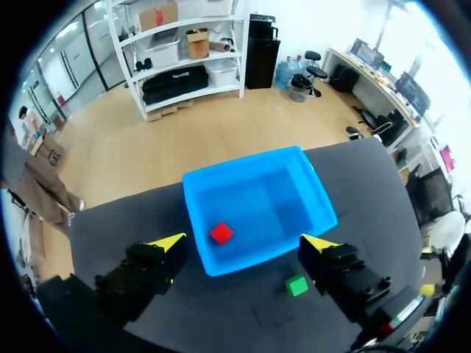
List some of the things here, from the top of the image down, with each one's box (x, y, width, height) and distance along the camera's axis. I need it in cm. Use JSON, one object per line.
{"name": "black stool", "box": [305, 51, 23, 46], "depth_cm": 147.3}
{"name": "white metal shelf", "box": [131, 51, 110, 31], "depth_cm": 102.2}
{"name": "blue water jug", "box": [275, 56, 19, 34], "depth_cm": 150.4}
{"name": "white plastic storage box", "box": [205, 59, 33, 28], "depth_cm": 127.0}
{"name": "black duffel bag", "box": [142, 65, 66, 39], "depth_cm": 119.5}
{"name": "white metal shelf", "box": [144, 80, 96, 33], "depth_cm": 140.4}
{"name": "blue plastic bin", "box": [183, 146, 154, 131], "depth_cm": 30.7}
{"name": "red cube", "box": [210, 223, 23, 22], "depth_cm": 24.3}
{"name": "green cube", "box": [285, 274, 23, 22], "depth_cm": 21.2}

